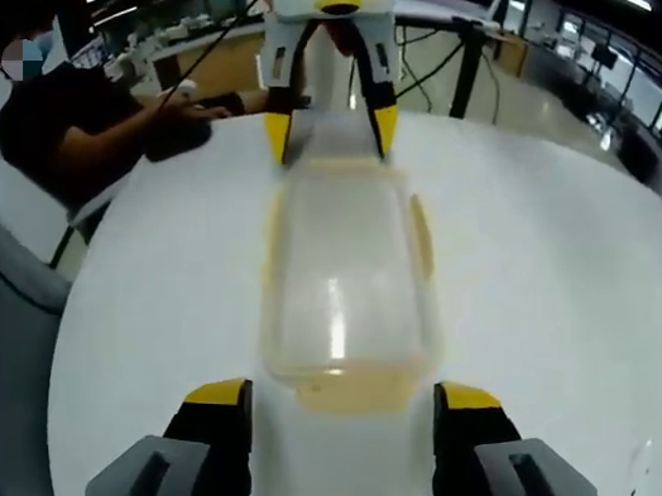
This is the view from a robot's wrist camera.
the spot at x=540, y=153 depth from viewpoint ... 28cm.
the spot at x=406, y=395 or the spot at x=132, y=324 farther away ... The spot at x=132, y=324.
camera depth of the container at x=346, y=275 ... 18cm.
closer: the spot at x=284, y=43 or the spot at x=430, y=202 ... The spot at x=284, y=43.
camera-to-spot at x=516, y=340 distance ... 15cm.
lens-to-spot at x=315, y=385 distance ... 14cm.
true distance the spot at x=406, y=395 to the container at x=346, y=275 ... 9cm.
